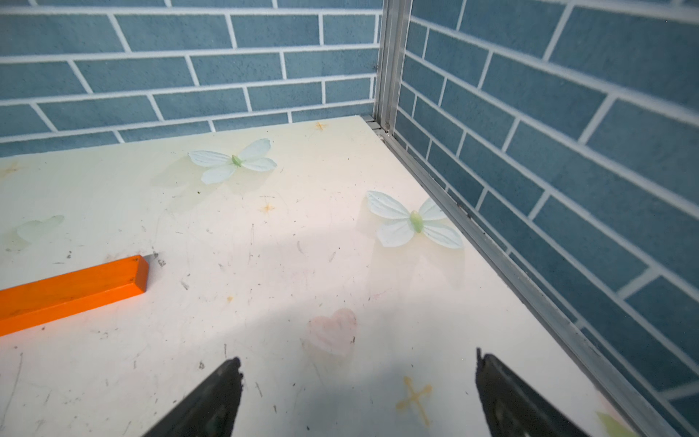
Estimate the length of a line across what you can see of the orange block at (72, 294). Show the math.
Physical size ≈ 3.1 cm
Endpoints: (67, 273), (77, 313)
Apparent size = √((77 − 67)² + (313 − 273)²) = 41 px
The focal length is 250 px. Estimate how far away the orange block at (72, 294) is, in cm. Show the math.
Distance = focal length × physical size / apparent size = 250 × 3.1 / 41 = 18.9 cm
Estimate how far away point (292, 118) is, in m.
0.433
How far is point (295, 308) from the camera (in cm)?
19.3
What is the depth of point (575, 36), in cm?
19.2
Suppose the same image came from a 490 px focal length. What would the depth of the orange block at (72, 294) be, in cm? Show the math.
Distance = focal length × physical size / apparent size = 490 × 3.1 / 41 = 37.0 cm
